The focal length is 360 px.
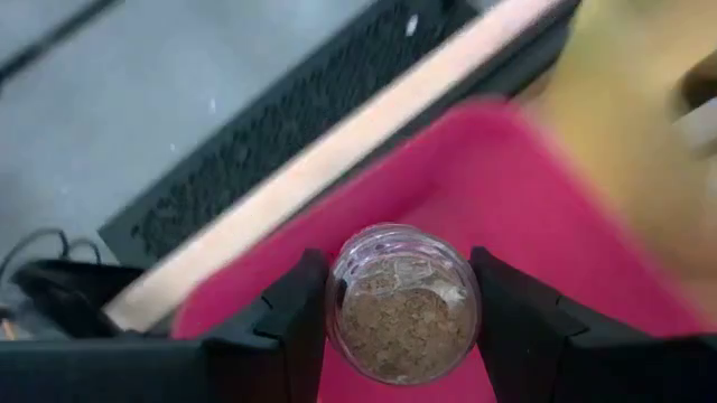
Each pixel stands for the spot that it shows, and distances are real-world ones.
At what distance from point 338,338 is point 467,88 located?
14.6 cm

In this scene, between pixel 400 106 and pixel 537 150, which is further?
pixel 400 106

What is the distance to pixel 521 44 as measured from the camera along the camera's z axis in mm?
187

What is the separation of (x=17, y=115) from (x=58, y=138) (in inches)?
7.32

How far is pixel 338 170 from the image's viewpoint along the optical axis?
0.183 m

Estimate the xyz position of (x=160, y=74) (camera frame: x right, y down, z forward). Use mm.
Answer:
(-685, -447, 1225)

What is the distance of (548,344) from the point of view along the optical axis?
0.205ft

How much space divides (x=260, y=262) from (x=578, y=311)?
0.089m

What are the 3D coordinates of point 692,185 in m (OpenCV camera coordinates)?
(0.167, -0.010, 0.181)

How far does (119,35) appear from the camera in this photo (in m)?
1.277

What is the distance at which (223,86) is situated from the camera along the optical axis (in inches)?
46.98

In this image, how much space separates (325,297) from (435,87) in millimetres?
137

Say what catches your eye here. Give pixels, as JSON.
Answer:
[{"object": "pink tray", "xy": [494, 190]}]

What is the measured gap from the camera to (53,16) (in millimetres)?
1317

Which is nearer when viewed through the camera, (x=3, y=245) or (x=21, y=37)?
(x=3, y=245)

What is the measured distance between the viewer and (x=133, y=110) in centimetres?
119.6

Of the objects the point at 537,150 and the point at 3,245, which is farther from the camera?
the point at 3,245

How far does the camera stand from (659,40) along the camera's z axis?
0.202 metres
